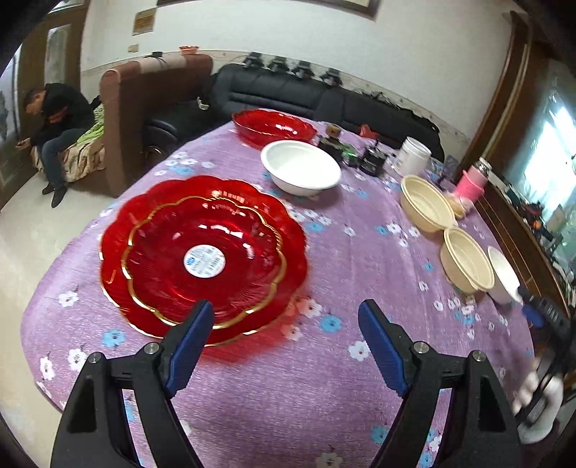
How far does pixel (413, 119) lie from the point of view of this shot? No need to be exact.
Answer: 128 centimetres
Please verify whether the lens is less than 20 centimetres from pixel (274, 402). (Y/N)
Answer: Y
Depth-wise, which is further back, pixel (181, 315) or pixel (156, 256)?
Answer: Pixel (156, 256)
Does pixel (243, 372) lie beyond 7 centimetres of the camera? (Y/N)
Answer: Y
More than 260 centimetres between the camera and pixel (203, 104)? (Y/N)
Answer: N
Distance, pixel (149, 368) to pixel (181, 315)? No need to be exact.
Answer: 11 centimetres
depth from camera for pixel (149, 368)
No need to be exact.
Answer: 6 centimetres
